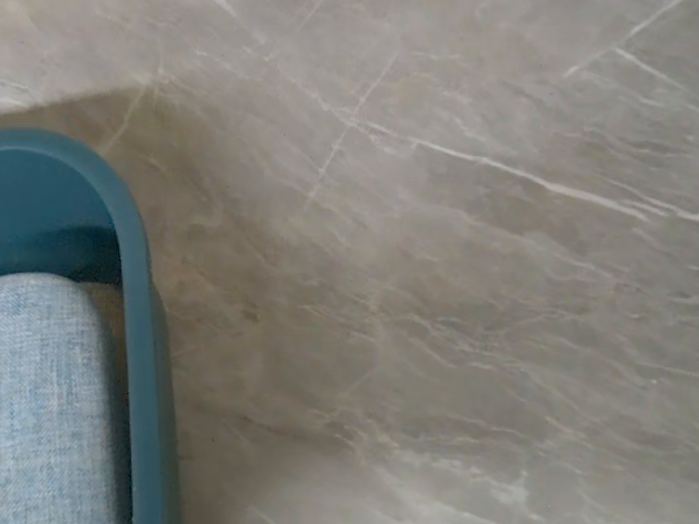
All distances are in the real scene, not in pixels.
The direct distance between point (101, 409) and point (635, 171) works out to twenty centimetres.
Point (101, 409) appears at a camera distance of sixteen centimetres.
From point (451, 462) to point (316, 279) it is eight centimetres.
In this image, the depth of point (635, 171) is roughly twenty-six centimetres.
